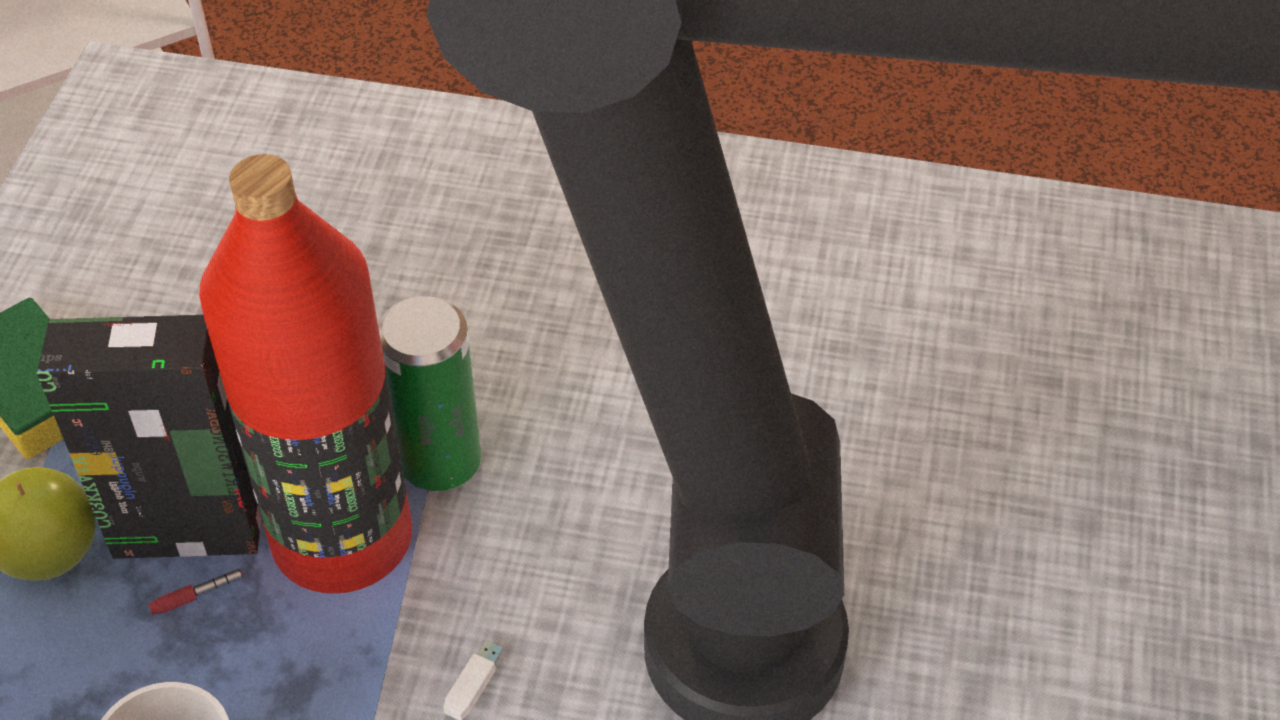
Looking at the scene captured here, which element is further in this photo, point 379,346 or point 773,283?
point 773,283

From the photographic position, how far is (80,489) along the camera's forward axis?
1.079 m

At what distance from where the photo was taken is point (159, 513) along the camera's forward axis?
3.497ft

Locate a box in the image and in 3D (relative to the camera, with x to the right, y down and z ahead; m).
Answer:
(151, 434), at (-0.274, 0.042, 1.007)

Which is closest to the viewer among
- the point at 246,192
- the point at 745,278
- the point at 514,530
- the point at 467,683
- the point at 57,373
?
the point at 745,278

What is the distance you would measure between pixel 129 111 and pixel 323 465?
494mm

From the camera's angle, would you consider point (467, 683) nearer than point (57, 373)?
No

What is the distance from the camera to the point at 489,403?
1181mm

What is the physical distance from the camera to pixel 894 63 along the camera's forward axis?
90.29 inches

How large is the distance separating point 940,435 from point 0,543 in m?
0.584

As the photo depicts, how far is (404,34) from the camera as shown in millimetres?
2328

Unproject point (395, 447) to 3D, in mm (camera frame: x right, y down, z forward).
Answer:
(-142, 51, 1039)

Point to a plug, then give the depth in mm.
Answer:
(191, 592), 1076 mm

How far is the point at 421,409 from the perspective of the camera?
1.064m

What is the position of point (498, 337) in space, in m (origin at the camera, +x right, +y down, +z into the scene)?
(-0.096, -0.015, 1.217)

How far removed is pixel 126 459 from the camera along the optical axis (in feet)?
3.358

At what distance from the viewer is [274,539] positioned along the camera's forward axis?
1.065m

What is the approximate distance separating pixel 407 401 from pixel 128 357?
169mm

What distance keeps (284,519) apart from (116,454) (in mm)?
101
